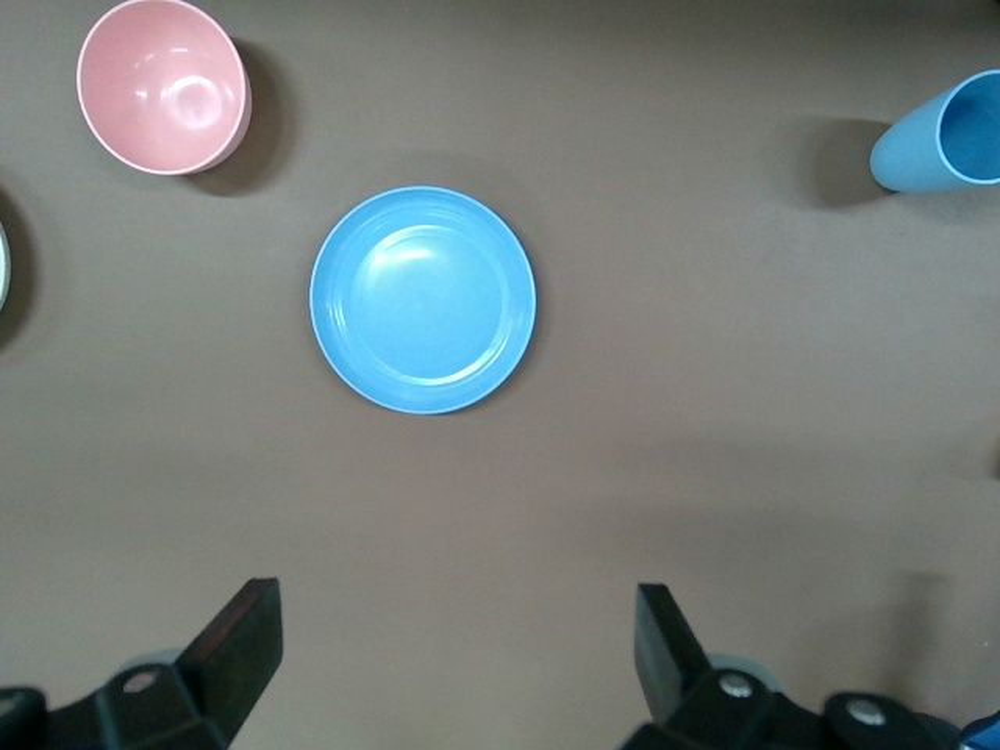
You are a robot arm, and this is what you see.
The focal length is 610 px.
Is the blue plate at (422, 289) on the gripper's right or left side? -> left
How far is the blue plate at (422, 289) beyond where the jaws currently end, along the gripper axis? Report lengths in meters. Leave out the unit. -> 0.399
